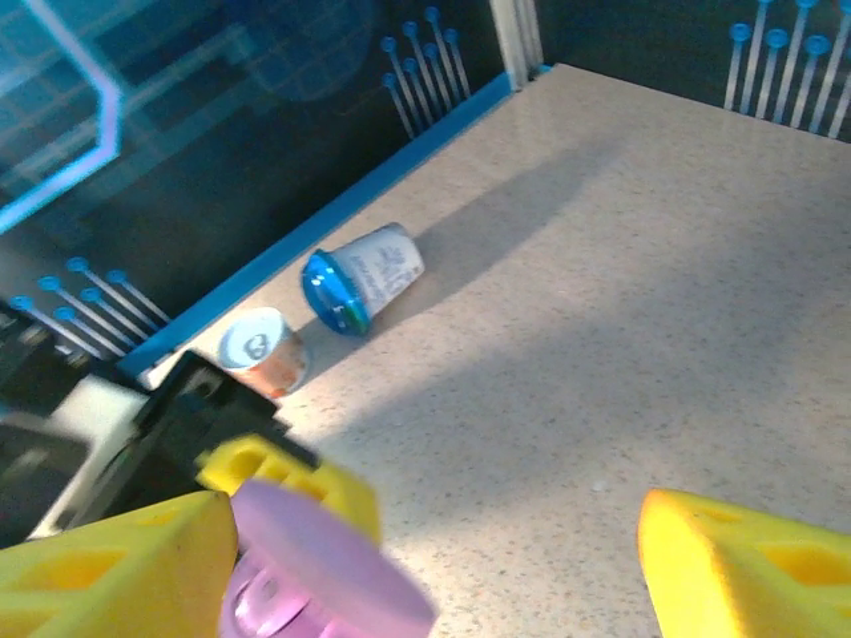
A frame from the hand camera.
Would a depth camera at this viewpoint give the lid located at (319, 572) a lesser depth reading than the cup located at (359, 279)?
yes
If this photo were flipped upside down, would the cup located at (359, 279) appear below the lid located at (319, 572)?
yes
